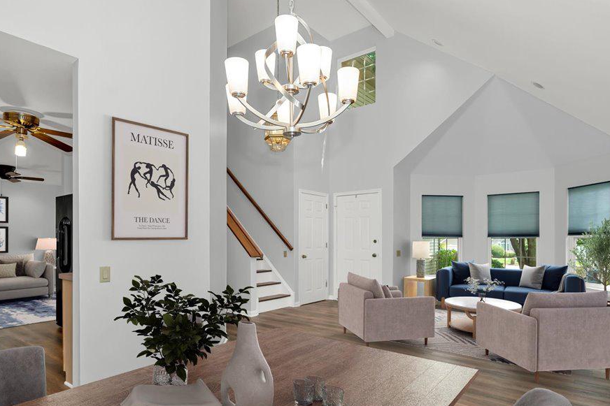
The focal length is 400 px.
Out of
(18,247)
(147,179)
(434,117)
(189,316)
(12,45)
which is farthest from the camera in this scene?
(18,247)

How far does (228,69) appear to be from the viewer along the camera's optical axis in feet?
8.98

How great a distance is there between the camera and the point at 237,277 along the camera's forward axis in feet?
19.2

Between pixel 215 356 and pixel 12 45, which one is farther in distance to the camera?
pixel 12 45

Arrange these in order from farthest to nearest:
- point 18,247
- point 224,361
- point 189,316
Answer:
point 18,247
point 224,361
point 189,316

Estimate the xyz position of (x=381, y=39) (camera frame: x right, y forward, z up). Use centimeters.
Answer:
(134, 702, 283)

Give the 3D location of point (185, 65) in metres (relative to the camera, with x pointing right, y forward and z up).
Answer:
(-0.97, 3.29, 1.11)

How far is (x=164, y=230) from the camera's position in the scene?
3.07 metres

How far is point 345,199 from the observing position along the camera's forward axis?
7286 millimetres

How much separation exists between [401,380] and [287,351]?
1.84ft

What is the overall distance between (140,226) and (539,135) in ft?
20.3

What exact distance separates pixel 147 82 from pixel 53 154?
15.8 feet

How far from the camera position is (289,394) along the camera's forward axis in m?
1.33

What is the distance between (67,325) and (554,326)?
408 centimetres

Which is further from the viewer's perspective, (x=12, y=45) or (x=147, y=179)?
(x=147, y=179)

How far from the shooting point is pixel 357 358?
1.73 metres

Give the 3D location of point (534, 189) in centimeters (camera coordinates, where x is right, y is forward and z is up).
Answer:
(397, 679, 23)

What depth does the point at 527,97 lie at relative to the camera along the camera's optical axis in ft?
19.5

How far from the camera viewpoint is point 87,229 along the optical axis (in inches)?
104

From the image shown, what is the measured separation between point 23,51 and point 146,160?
956 mm

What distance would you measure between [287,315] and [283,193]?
2087 mm

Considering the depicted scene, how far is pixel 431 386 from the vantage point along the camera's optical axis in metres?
1.40
